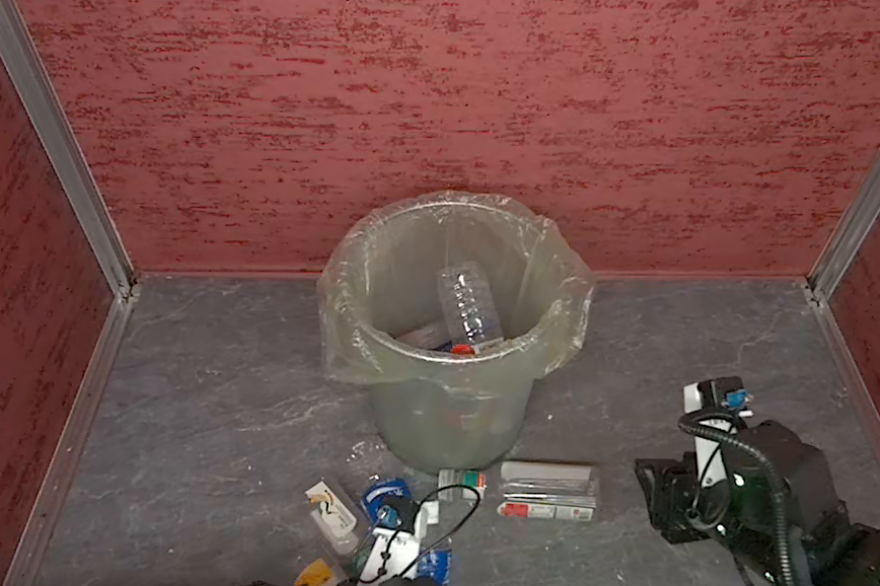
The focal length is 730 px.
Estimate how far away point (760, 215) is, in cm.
116.8
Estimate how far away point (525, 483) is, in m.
0.989
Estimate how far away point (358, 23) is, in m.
0.925
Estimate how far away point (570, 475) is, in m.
0.977
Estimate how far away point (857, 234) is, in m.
1.170
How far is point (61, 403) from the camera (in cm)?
111.3
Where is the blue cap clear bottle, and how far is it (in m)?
(466, 291), 0.999 m
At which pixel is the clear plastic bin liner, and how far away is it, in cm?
(496, 300), 98.2 cm
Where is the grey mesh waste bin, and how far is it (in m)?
(497, 300), 0.982 m
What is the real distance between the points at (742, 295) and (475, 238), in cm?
53.5
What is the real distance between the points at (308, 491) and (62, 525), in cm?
33.9
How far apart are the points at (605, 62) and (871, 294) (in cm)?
56.7
